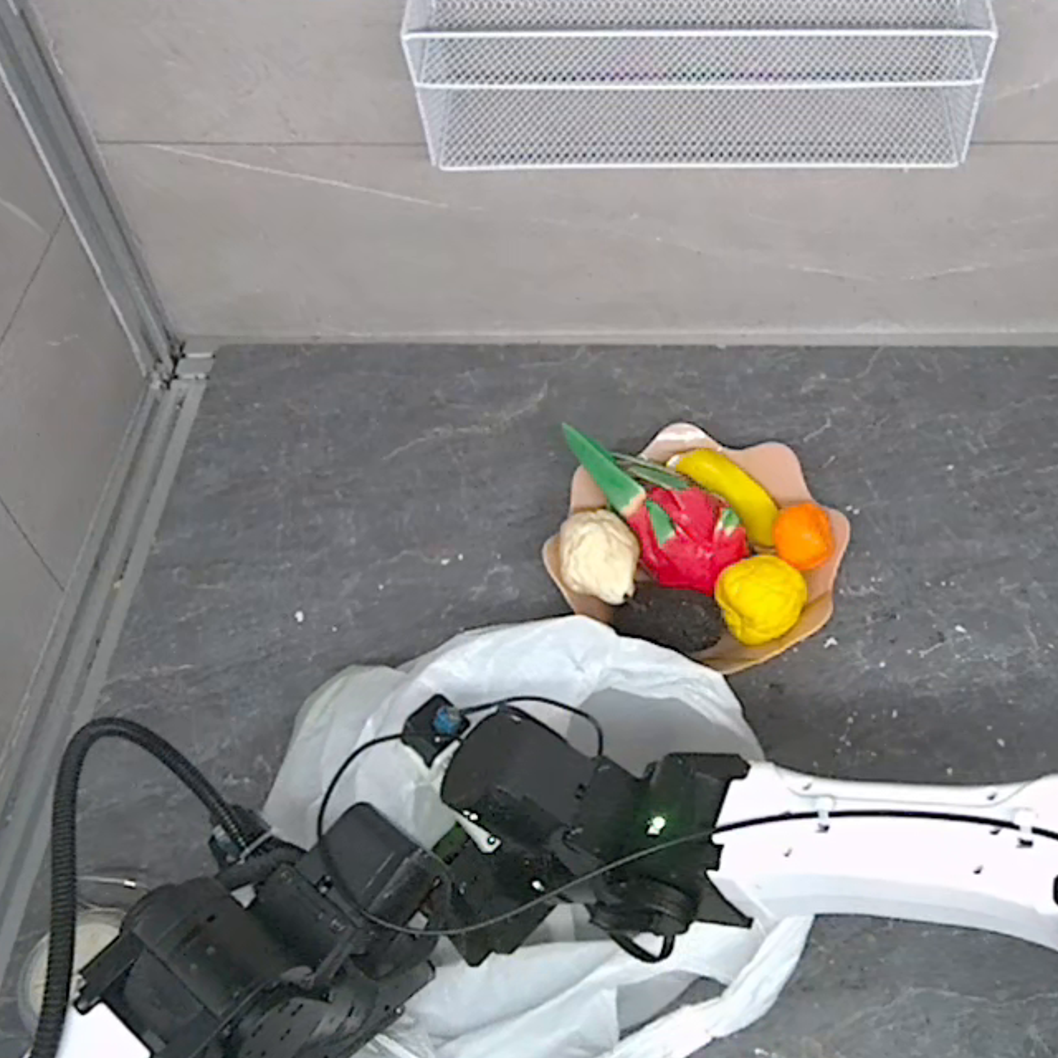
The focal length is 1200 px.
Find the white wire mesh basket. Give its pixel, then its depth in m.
(852, 71), 0.897 m
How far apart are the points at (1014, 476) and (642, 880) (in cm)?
64.6
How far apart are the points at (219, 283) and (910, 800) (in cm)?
92.4
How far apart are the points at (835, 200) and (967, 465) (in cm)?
27.9
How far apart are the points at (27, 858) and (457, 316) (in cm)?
61.6
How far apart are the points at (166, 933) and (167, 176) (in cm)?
78.7
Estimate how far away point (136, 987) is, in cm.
51.0
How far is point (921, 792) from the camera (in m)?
0.547
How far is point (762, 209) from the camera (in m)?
1.141
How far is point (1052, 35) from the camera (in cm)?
99.9
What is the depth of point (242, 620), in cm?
102.9
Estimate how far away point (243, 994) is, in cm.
50.7
